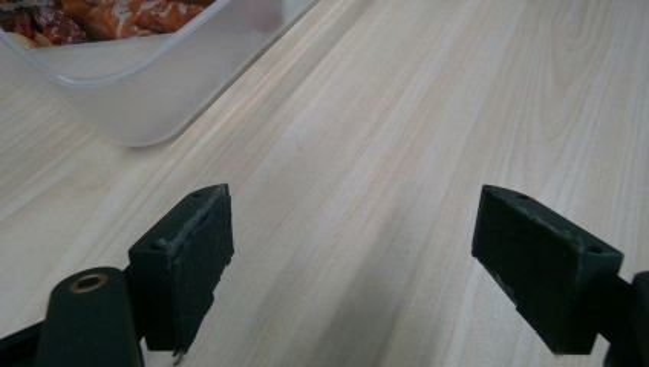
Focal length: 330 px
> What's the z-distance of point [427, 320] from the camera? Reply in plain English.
It's about 12.9 cm away.
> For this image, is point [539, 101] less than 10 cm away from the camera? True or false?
False
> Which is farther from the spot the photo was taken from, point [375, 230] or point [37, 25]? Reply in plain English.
Point [37, 25] is the farther one.
